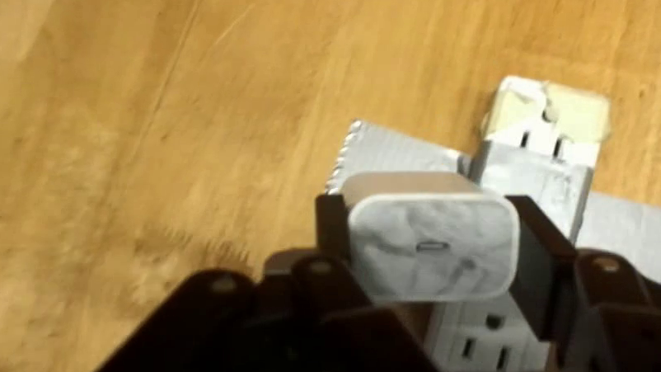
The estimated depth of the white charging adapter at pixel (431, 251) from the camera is 5.9 inches.
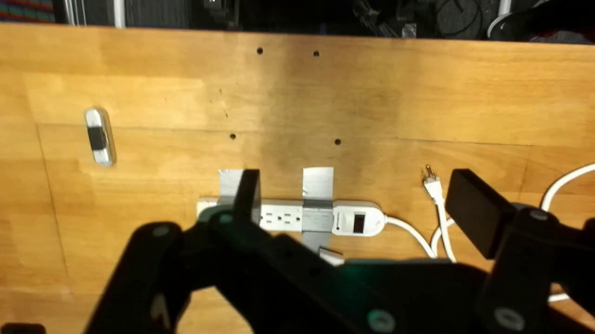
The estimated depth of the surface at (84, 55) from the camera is 20.2 inches.
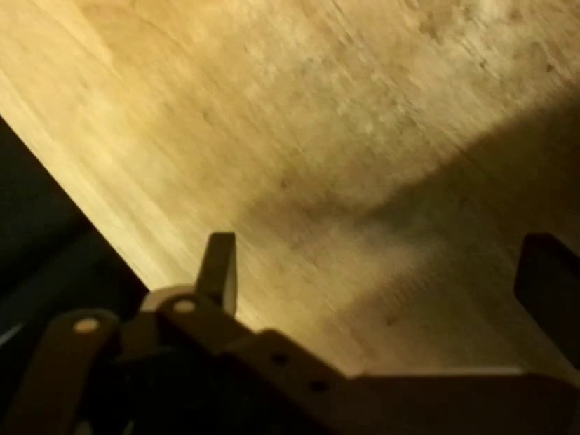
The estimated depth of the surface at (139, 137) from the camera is 8.7 inches.
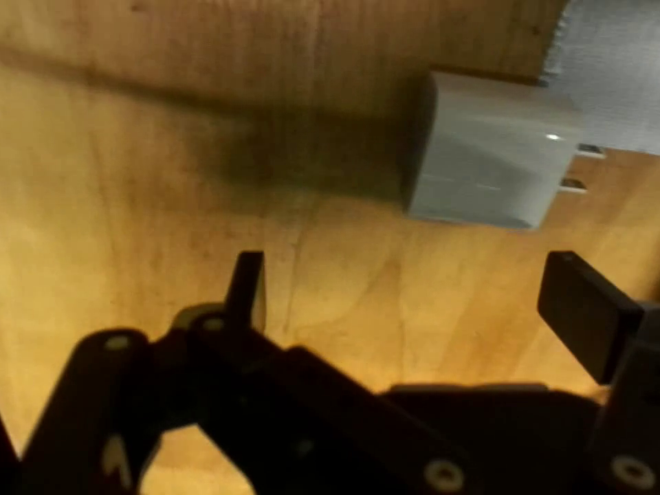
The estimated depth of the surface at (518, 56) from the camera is 6.3 inches.
